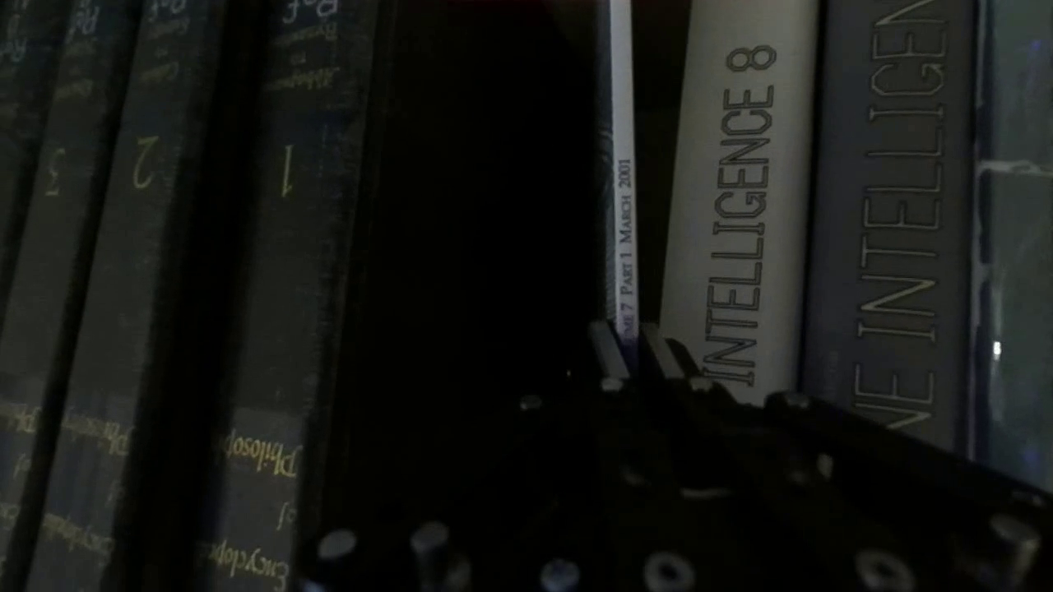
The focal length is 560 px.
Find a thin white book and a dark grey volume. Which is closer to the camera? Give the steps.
Thin white book: pixel (733, 289), depth ~ 18.0 cm
Dark grey volume: pixel (886, 326), depth ~ 15.8 cm
Comparison: 15.8 < 18.0
Closer: dark grey volume
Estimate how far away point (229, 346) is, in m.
0.161
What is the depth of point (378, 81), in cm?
16.4
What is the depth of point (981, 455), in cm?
14.7
